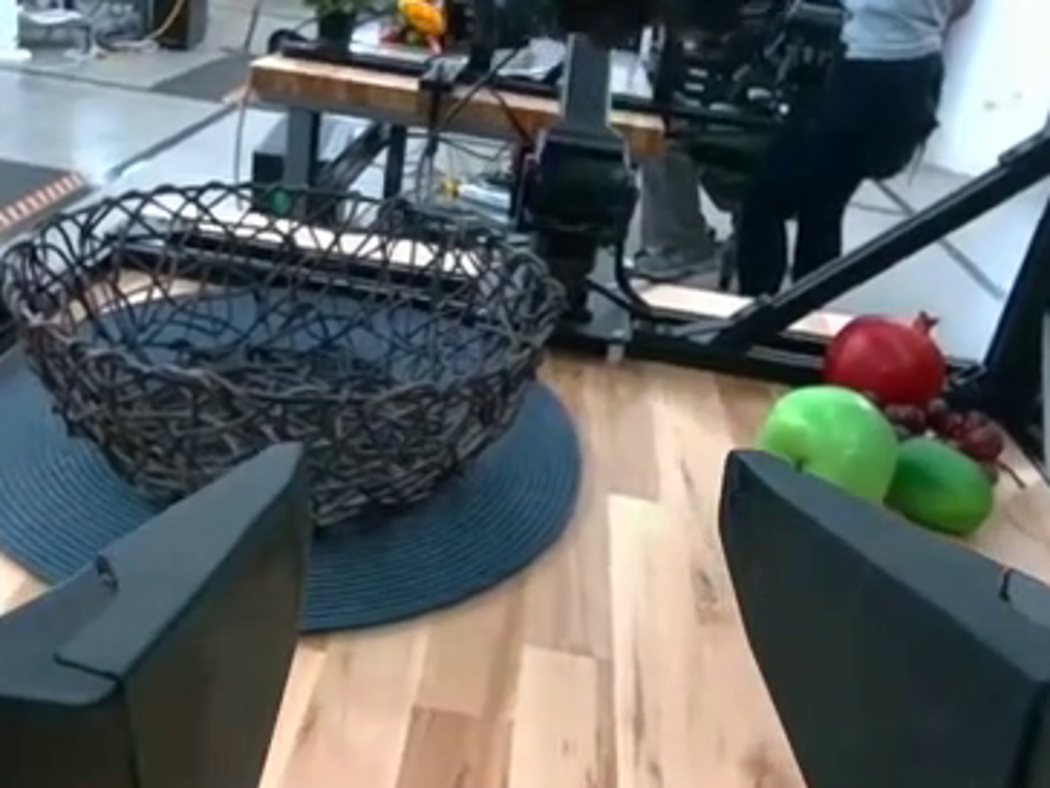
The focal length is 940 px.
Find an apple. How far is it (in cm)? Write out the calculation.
Location: (826, 434)
Edges: (776, 405), (892, 463)
Size in the image = √((892 - 776)² + (463 - 405)²) = 130 px
Real size ≈ 7.2 cm
Depth = focal length · real size / size in the image = 940 · 7.2 / 130 = 52.1 cm
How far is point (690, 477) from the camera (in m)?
0.597
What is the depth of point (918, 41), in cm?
217.4
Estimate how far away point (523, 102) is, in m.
1.696
